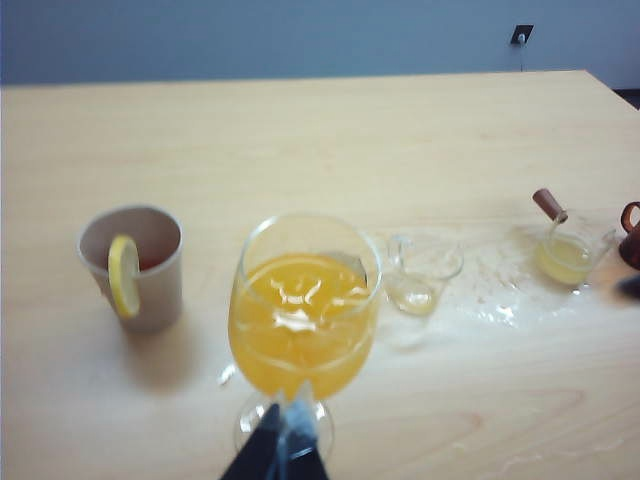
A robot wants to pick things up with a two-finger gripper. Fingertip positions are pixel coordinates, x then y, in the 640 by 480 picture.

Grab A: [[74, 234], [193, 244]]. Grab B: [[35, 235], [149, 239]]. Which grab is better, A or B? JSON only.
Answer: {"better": "A", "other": "finger_hits_object"}

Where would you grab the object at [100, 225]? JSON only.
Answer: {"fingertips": [[66, 266], [195, 236]]}

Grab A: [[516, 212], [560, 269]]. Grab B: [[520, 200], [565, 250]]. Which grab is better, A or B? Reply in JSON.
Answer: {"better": "B", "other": "slips"}

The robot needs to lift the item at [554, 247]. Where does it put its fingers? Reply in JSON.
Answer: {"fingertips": [[522, 243], [603, 282]]}

